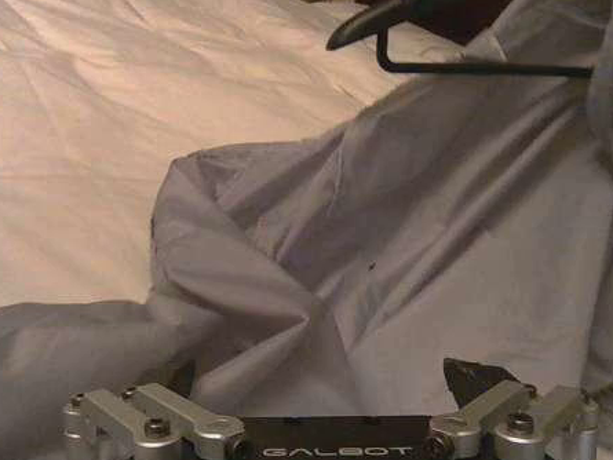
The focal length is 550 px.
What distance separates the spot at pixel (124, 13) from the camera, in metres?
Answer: 1.056 metres from the camera.
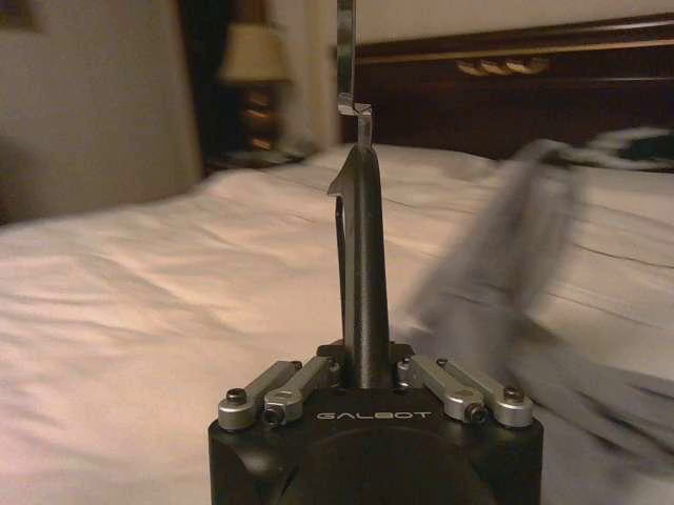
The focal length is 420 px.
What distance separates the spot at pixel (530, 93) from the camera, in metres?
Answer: 1.755 metres from the camera.
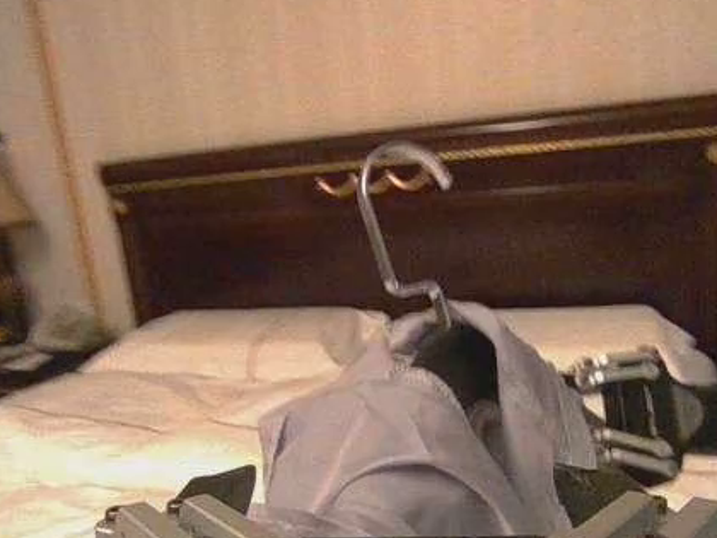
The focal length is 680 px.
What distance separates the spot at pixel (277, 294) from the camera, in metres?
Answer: 2.224 metres from the camera.
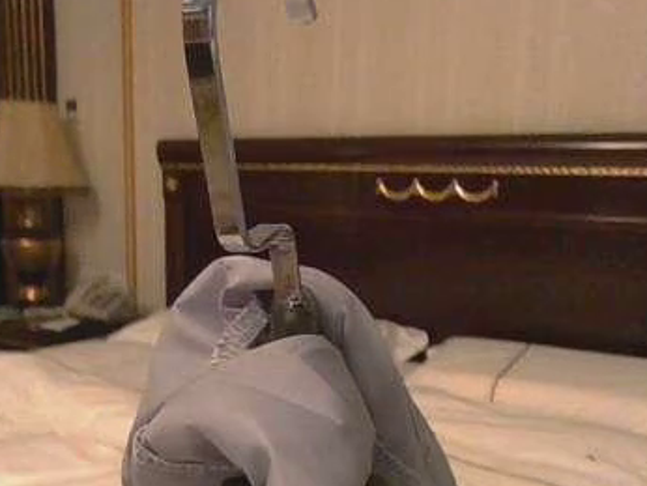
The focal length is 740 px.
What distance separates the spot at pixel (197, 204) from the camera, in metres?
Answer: 2.457 metres from the camera.
